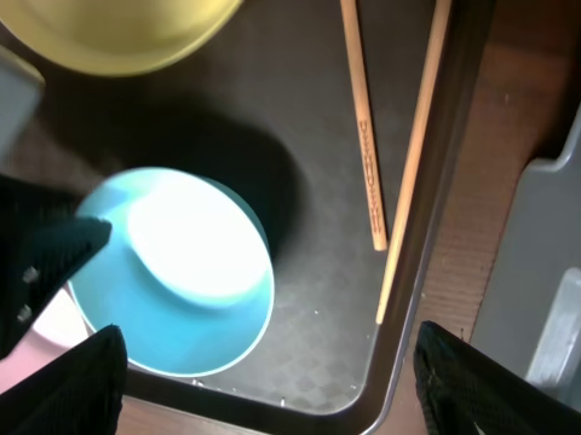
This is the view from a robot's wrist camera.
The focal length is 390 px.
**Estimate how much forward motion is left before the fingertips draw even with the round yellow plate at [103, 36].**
17.7 centimeters in the pointing direction.

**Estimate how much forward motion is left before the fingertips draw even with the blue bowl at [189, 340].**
10.8 centimeters in the pointing direction.

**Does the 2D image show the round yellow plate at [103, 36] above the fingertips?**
Yes.

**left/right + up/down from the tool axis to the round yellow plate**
9.3 centimeters to the left and 7.2 centimeters up to line up with the round yellow plate.

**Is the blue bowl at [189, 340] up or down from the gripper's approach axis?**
To aim directly at the blue bowl at [189, 340], the end effector must shift, in its own frame, down.

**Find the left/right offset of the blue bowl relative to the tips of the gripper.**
From here, 4.4 centimeters to the left.

